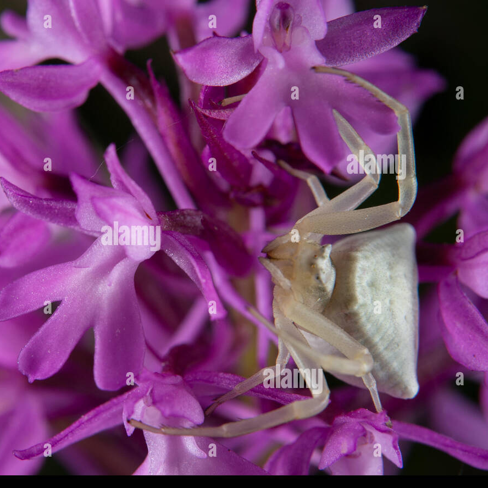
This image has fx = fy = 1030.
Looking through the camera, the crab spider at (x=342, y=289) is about 4.4cm away.
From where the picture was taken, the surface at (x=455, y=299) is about 4.5cm away.
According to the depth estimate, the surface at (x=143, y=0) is 5.3cm from the camera.
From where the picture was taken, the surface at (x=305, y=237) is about 4.6cm away.
